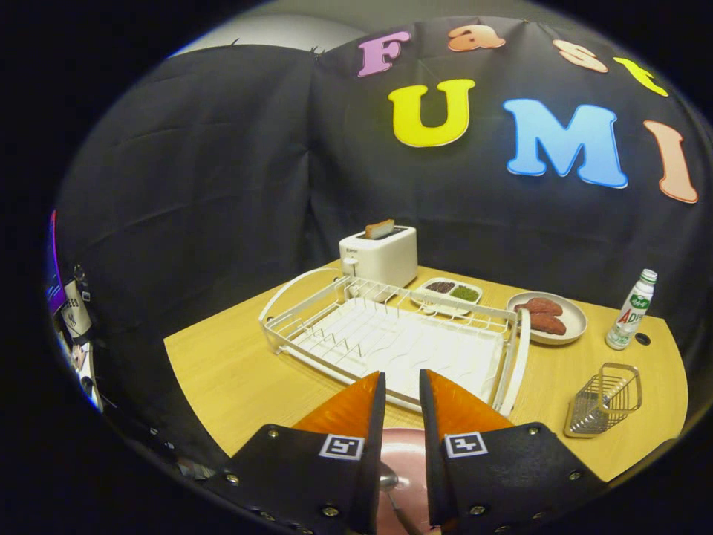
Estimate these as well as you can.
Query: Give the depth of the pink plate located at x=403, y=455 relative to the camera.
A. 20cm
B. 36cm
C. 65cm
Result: A
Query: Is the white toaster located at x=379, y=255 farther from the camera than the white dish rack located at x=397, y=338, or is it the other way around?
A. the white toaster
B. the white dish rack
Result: A
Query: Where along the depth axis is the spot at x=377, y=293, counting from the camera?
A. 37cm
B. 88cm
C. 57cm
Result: C
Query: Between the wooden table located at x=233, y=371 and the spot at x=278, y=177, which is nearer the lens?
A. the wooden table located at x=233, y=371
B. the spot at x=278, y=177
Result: A
